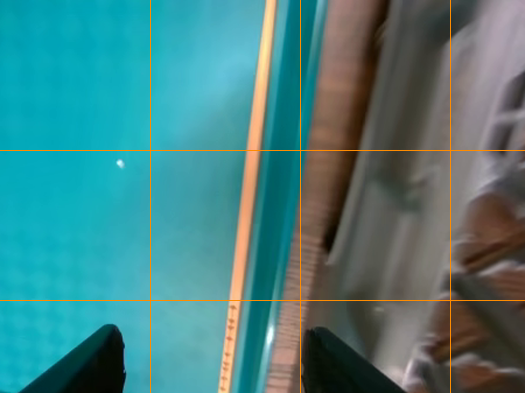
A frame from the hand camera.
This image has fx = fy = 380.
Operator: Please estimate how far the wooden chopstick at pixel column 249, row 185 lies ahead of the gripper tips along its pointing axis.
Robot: 11.6 centimeters
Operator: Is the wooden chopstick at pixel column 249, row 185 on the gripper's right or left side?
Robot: right
